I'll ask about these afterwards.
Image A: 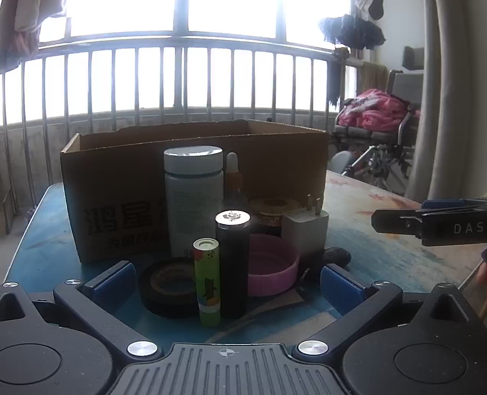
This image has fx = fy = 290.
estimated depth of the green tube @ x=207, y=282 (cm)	16.5
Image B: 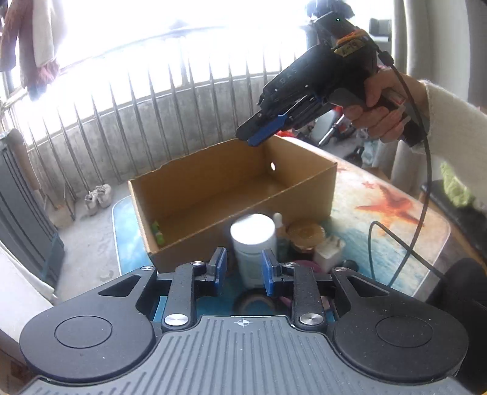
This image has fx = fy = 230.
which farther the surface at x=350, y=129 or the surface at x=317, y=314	surface at x=350, y=129
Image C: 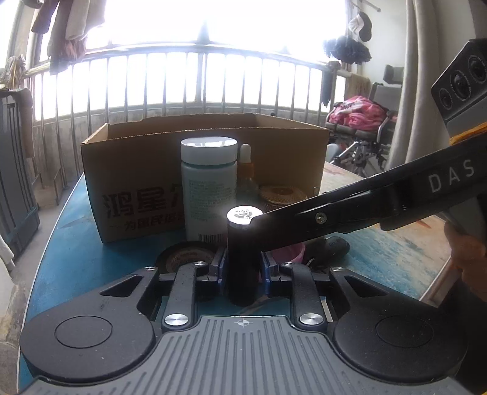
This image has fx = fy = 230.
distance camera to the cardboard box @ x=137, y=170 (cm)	20.7
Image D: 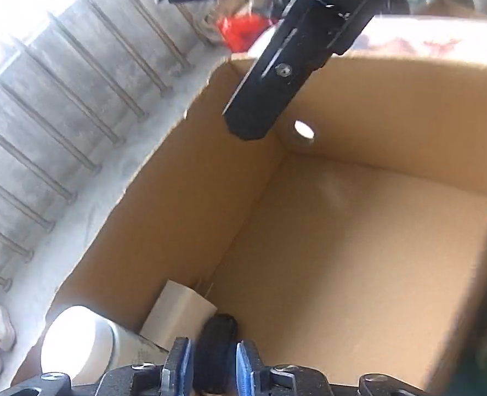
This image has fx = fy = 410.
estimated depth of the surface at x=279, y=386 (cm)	9.7
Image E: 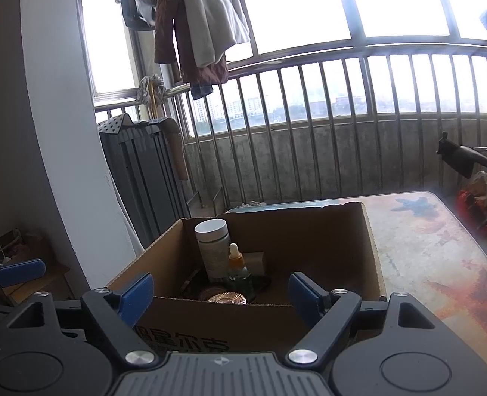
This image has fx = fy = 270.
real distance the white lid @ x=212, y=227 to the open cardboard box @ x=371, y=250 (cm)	25.8
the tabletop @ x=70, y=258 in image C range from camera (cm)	17.9
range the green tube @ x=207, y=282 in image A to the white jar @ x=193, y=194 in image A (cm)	8.0
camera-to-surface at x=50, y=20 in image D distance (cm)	141.3
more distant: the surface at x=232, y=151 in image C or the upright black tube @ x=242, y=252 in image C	surface at x=232, y=151 in image C
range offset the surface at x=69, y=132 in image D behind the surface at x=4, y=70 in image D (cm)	27.9
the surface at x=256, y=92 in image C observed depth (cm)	156.4
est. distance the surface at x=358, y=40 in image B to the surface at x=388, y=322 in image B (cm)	22.4
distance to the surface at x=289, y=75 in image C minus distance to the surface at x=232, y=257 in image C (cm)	143.4
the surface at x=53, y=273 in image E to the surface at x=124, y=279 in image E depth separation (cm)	58.3
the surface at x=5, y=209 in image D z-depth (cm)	156.8
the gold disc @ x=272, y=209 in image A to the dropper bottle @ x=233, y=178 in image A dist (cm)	5.4
